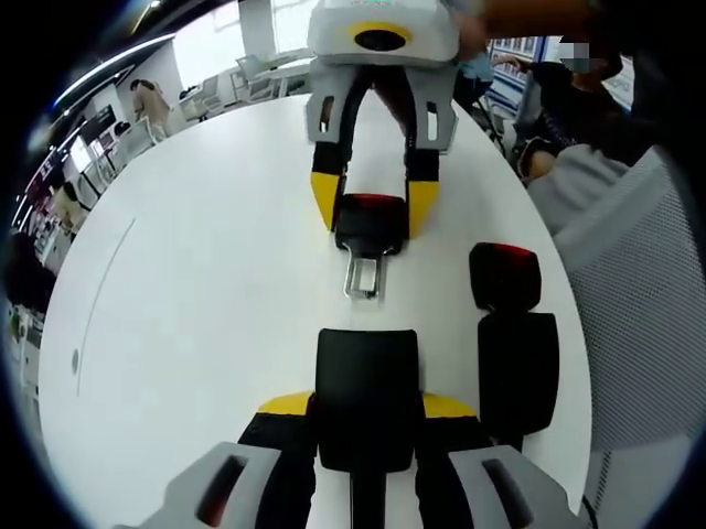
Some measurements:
farther one between the surface at (x=359, y=265) and the surface at (x=222, y=150) = surface at (x=222, y=150)
depth order the surface at (x=206, y=446) vs the surface at (x=276, y=171) - farther = surface at (x=276, y=171)
foreground pick, the surface at (x=268, y=246) vs the surface at (x=261, y=304) = surface at (x=261, y=304)
camera range to the surface at (x=168, y=320) (cm) = 15.2
